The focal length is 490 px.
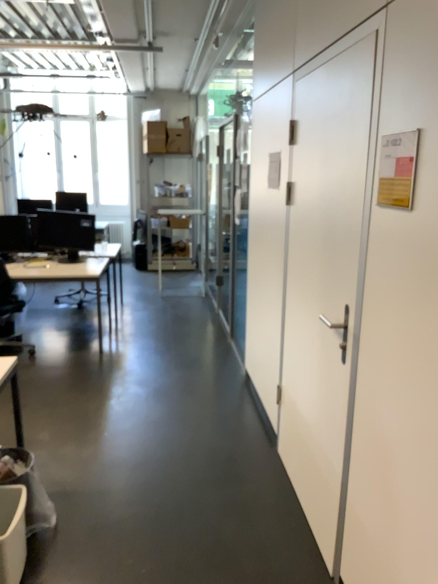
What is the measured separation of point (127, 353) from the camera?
14.3 feet

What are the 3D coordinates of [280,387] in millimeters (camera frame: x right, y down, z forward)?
(352, 575, 2770)

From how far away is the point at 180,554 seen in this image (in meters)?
2.11

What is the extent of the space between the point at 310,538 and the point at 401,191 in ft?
5.44

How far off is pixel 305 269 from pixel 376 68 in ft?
3.28

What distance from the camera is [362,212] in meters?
1.65

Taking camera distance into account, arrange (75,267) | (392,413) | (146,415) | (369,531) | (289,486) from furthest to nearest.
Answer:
(75,267) > (146,415) > (289,486) > (369,531) > (392,413)

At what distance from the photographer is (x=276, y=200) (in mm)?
3107

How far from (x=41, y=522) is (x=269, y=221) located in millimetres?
2140

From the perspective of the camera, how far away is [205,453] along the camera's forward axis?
2.84 metres

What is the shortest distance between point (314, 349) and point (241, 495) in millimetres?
881

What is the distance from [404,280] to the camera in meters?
1.38

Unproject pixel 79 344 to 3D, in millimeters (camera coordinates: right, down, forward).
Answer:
(-1270, 541, 4523)

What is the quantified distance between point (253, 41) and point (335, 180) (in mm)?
2047

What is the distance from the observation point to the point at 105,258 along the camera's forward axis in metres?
4.66

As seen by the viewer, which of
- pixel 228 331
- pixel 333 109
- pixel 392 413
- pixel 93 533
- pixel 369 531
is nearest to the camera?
pixel 392 413

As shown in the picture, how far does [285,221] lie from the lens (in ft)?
8.50

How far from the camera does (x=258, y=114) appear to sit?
130 inches

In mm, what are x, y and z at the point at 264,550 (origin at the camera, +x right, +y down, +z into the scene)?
(202, 1149, 2141)

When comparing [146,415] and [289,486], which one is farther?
[146,415]

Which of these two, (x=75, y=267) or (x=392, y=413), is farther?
(x=75, y=267)

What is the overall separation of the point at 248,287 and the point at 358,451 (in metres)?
2.04
